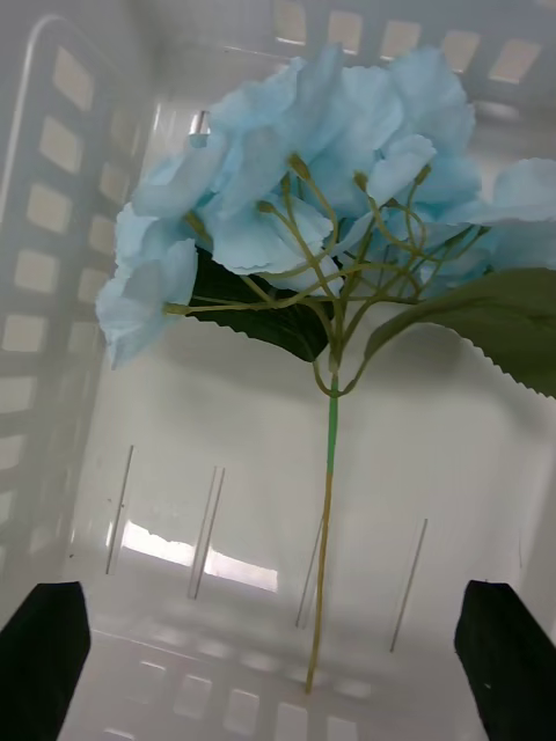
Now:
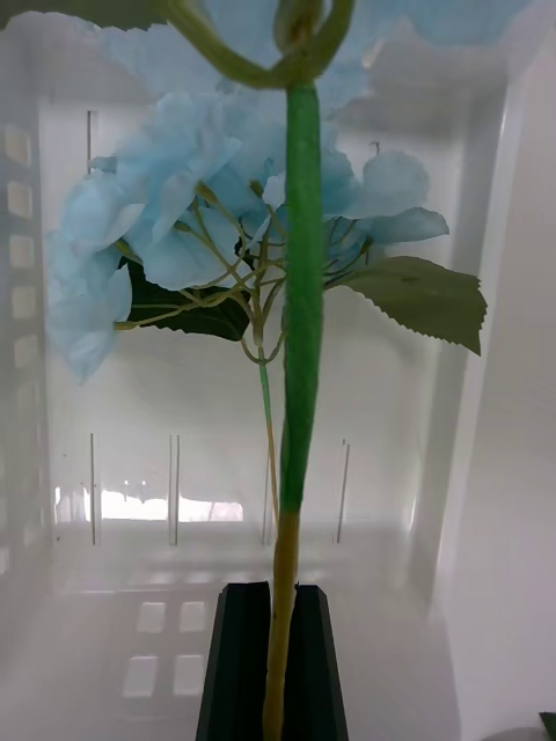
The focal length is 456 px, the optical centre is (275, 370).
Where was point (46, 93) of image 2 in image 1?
[165, 91]
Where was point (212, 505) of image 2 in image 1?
[245, 565]
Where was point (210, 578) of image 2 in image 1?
[226, 653]
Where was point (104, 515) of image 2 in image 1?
[125, 543]
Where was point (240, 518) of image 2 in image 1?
[274, 587]
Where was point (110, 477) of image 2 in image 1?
[140, 500]
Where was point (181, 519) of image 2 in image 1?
[207, 570]
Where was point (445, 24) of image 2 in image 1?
out of view
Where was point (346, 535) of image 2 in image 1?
[404, 644]
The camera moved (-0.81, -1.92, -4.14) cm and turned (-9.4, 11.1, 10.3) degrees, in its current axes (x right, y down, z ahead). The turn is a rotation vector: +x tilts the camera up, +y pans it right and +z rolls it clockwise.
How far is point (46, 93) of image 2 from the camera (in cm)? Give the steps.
Same point in image 1: (165, 91)
Lens distortion: too large to triangulate
Depth: about 22.6 cm
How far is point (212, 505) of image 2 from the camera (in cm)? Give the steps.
Same point in image 1: (245, 565)
Lens distortion: small
Corrected for the turn = (245, 565) rotated by (9.4, -11.1, -10.3) degrees = (187, 495)
Parallax in x = 187 - 212 = -25 px
Pixels from centre = 187 - 275 = -88 px
Depth = (focal length * move right - pixels from centre * move ahead) / parallax = (456 * (-0.81) - (-88) * (-4.14)) / (-25) = (-369.36 - 364.32) / (-25) = -733.68 / (-25) = 29.3 cm
